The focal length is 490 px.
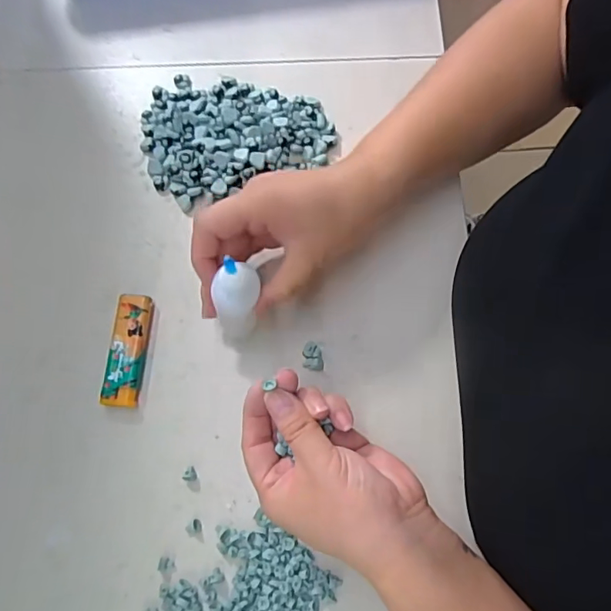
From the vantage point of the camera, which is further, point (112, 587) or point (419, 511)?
point (112, 587)

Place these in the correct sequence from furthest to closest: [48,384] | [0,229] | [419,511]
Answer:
[0,229]
[48,384]
[419,511]

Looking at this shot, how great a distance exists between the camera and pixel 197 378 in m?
0.36

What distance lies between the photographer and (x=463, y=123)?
1.121 feet

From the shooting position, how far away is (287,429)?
27.2 centimetres

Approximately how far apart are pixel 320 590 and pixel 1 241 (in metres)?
0.34

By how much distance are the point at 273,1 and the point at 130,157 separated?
188 mm

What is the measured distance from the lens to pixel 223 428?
345 millimetres

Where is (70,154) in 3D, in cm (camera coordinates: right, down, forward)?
(-18.4, -11.6, 43.7)

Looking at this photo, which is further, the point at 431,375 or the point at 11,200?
the point at 11,200

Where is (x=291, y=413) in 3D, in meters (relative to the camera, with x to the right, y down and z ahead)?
(-0.007, 0.062, 0.275)

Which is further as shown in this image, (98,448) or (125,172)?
(125,172)

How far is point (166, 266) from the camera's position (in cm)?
38.8

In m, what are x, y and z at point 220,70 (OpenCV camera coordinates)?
(-0.066, -0.190, 0.442)

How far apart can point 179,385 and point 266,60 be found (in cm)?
28.1

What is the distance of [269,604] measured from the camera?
0.964 feet

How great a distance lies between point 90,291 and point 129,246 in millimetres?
44

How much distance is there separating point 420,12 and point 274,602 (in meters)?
0.49

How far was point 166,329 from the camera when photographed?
0.37m

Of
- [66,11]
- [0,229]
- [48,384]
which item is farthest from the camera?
[66,11]

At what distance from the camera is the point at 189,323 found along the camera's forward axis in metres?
0.37

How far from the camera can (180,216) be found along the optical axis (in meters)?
0.40

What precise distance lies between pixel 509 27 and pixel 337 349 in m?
0.25
